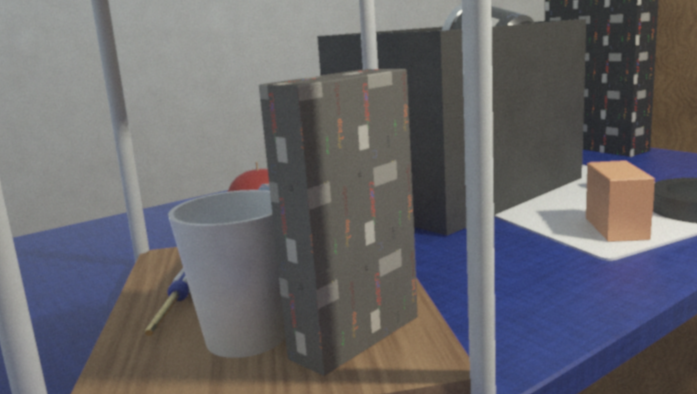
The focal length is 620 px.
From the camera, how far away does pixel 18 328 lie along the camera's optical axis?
33.1 cm

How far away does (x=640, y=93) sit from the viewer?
3.155ft

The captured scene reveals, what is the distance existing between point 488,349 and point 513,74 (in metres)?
0.429

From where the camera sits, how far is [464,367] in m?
0.402

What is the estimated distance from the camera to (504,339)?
1.512 ft

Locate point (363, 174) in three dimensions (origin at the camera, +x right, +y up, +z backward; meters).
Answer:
(0.010, 0.015, -0.406)

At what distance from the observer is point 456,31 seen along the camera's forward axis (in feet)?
2.090

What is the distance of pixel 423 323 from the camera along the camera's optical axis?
464 mm

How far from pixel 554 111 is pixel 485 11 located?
1.662 feet

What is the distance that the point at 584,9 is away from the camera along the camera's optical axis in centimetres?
99.3

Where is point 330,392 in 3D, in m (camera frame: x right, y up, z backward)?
(-0.011, -0.121, -0.388)

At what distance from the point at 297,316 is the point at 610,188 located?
1.205ft

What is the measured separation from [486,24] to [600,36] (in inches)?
29.66

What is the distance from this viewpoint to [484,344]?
0.375 m

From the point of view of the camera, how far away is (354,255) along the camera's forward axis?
0.410 meters

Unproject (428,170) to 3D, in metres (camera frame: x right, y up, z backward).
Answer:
(0.088, 0.029, -0.678)

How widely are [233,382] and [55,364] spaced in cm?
16.3
